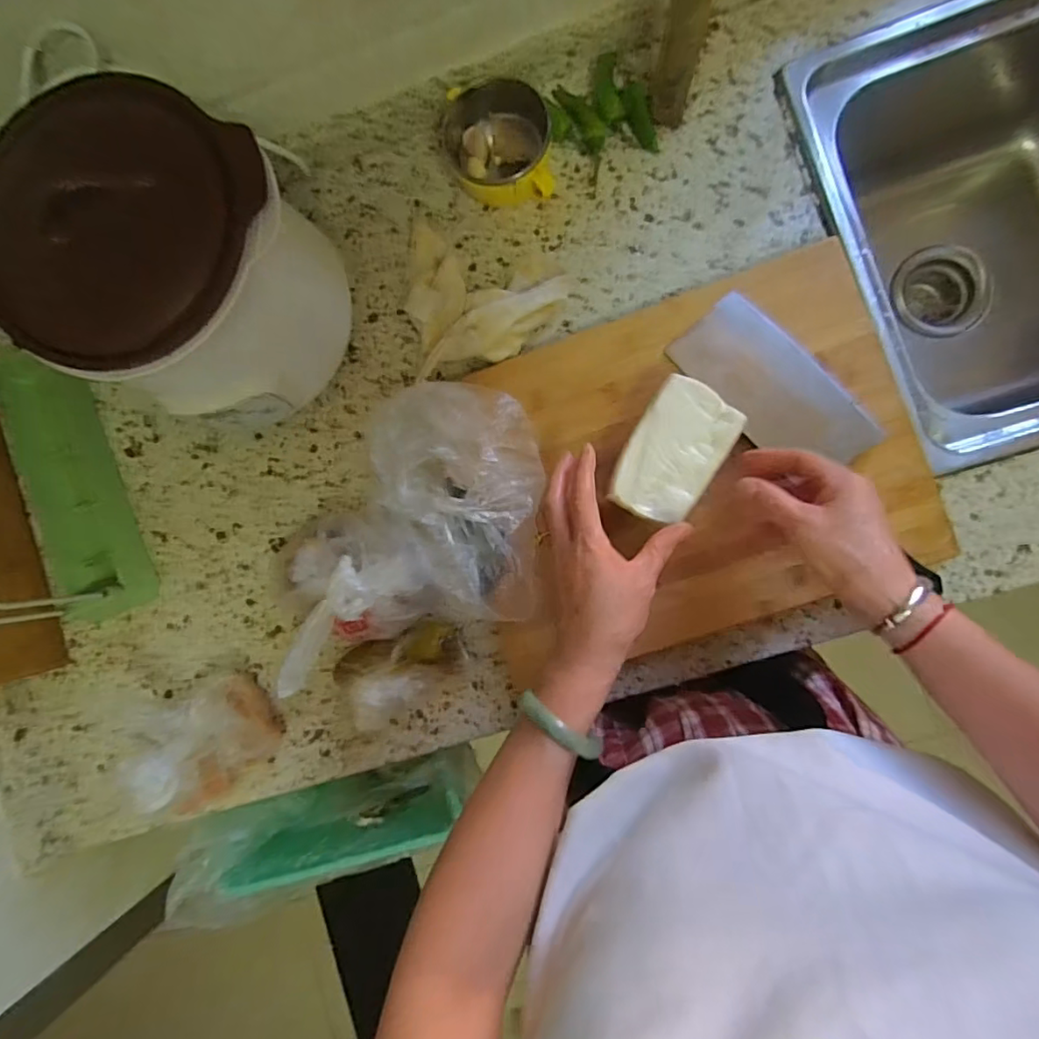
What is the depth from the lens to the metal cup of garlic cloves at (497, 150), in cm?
53.1
